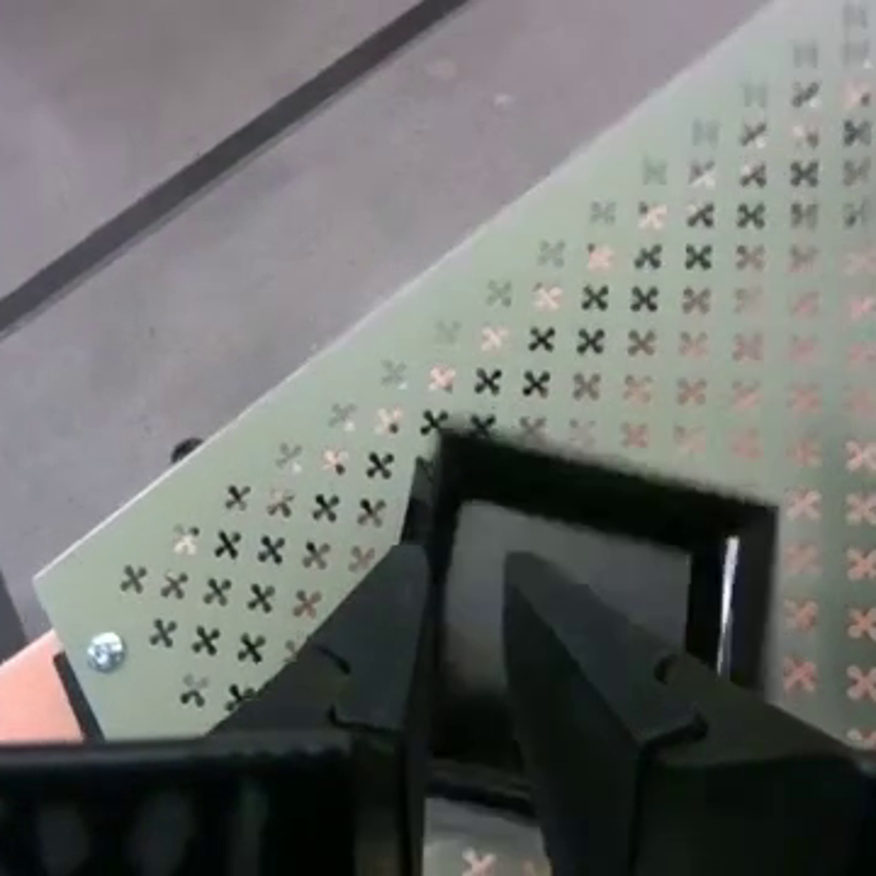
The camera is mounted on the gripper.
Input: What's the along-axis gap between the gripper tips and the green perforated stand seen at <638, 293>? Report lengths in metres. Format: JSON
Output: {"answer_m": 0.09}
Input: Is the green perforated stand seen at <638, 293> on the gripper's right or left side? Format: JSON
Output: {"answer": "right"}
